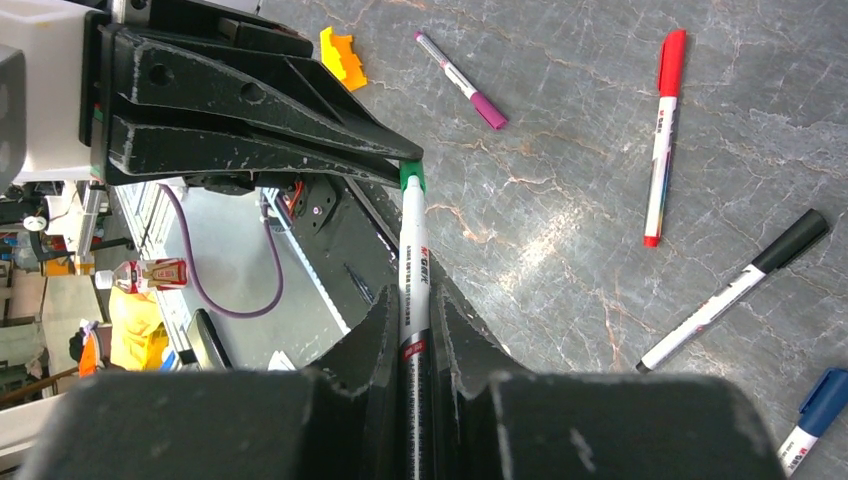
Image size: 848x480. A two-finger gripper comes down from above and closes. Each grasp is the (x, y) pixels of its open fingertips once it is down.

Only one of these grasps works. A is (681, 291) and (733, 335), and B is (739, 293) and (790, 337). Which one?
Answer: A

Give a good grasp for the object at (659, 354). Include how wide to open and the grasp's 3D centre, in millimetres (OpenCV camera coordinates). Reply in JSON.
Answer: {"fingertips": [[700, 279], [748, 318]], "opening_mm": 34, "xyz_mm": [191, 36, 271]}

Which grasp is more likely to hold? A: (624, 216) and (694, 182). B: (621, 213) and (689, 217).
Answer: A

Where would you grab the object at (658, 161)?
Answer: [[640, 141], [692, 140]]

